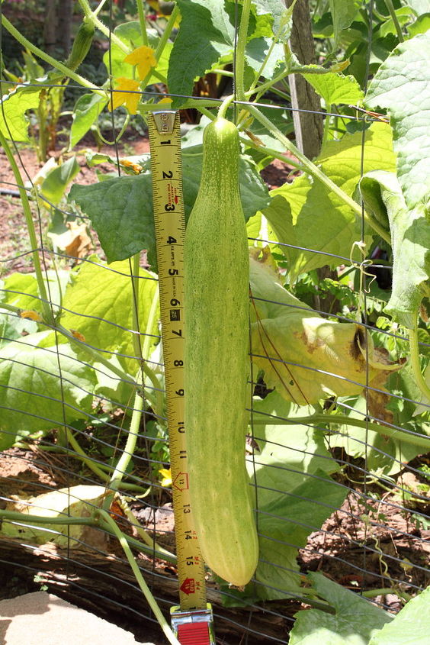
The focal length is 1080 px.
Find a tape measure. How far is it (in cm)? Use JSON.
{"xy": [174, 362], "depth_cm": 94.1}
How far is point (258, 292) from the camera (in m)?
1.011
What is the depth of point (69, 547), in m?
1.084
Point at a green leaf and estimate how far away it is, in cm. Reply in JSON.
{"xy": [287, 495], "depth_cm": 102.0}
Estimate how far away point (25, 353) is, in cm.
113.7
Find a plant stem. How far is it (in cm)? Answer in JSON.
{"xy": [319, 173], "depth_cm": 89.6}
